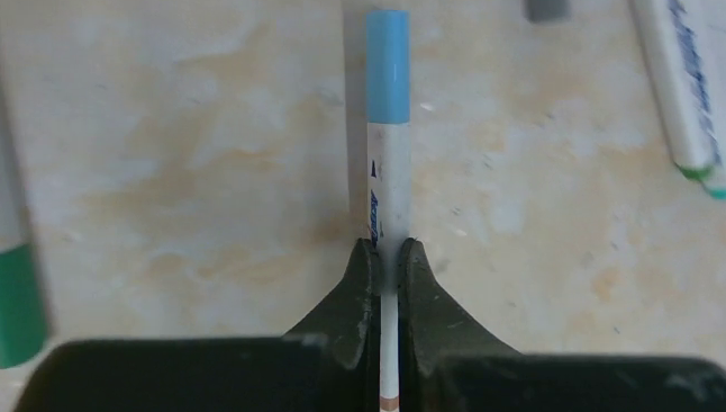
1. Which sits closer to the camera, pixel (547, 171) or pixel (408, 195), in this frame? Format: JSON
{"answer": "pixel (408, 195)"}
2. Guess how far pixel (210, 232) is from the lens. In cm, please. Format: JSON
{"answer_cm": 14.4}
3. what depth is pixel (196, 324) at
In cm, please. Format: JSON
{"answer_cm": 14.9}
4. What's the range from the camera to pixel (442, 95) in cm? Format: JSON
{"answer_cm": 15.2}
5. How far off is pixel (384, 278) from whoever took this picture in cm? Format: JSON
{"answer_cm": 11.0}
